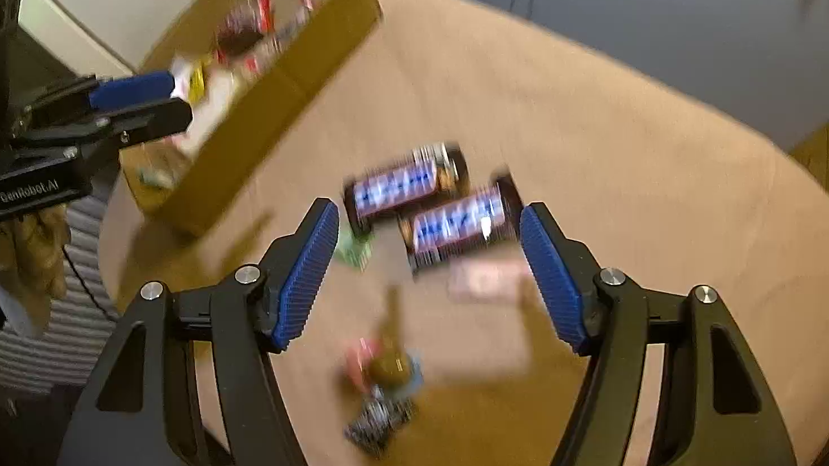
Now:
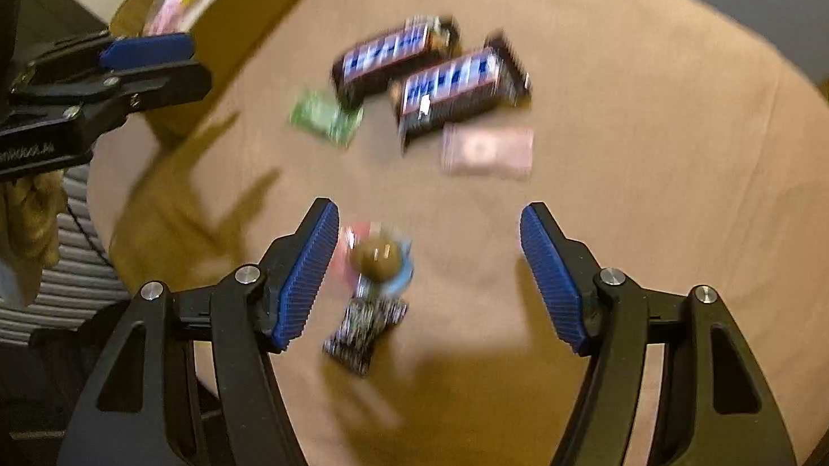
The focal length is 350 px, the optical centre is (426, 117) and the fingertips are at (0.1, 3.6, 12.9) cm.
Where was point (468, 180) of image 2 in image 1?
[473, 307]
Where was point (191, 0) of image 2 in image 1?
[196, 100]
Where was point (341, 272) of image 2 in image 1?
[358, 377]
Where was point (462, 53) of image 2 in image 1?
[468, 193]
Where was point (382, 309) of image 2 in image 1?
[396, 409]
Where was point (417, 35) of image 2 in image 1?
[427, 173]
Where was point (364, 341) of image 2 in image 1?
[380, 432]
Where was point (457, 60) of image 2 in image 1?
[464, 200]
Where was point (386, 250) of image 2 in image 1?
[398, 364]
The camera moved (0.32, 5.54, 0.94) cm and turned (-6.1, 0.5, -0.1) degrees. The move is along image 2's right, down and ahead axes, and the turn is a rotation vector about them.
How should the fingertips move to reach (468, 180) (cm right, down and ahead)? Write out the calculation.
In image 1: (473, 307)
Lens distortion: too large to triangulate
Depth by eye ≈ 17.8 cm
Right of the camera = (x − centre x) × depth / focal length = (468 − 426) × 17.8 / 350 = 2.1 cm
Down from the camera = (y − centre y) × depth / focal length = (180 − 117) × 17.8 / 350 = 3.2 cm
From the fingertips = (right, down, depth) − fingertips = (2.1, 3.2, 17.8) − (0.1, 3.6, 12.9) = (2.0, -0.4, 4.9) cm
Between the fingers? no
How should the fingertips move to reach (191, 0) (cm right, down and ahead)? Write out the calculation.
In image 1: (196, 100)
Lens distortion: too large to triangulate
Depth by eye ≈ 22.7 cm
Right of the camera ≈ -19.3 cm
Down from the camera ≈ -9.6 cm
From the fingertips = (right, down, depth) − fingertips = (-19.3, -9.6, 22.7) − (0.1, 3.6, 12.9) = (-19.4, -13.2, 9.8) cm
Between the fingers? no
